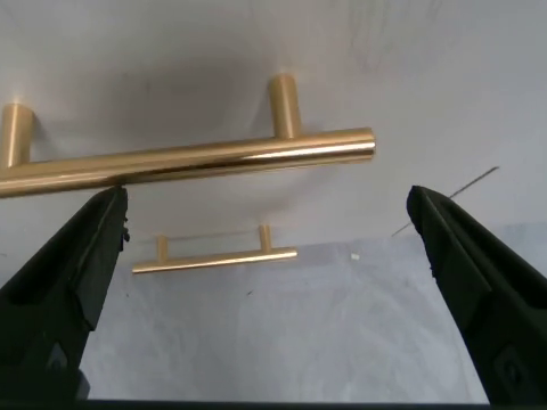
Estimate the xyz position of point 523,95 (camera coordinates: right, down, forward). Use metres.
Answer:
(0.119, -0.053, 0.190)

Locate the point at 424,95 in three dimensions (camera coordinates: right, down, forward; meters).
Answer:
(0.068, -0.050, 0.176)

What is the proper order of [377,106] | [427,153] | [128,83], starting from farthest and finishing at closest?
[427,153]
[377,106]
[128,83]

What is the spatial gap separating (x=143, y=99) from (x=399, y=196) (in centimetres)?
22.8

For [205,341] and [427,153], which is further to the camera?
[205,341]

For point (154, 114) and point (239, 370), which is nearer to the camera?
point (154, 114)

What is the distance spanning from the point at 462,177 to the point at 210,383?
1.377ft

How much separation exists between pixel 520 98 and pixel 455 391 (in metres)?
0.47

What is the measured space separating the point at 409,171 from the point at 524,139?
0.07 m

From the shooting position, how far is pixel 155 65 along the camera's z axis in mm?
131

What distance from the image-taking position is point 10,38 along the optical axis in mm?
111

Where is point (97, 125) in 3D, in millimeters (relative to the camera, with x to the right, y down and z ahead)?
(-77, -35, 159)

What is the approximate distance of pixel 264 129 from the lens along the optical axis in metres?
0.18

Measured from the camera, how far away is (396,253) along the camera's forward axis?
1.916 ft

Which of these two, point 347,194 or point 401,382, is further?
point 401,382

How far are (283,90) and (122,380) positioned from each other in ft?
1.69

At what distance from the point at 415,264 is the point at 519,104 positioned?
1.374ft

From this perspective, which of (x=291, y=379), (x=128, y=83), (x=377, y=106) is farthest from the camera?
(x=291, y=379)

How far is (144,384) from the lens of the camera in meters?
0.51

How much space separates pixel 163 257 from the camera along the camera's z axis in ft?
1.18

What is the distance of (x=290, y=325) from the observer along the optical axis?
546 millimetres

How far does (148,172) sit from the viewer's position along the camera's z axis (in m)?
0.14

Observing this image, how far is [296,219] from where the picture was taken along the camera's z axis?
0.34 meters
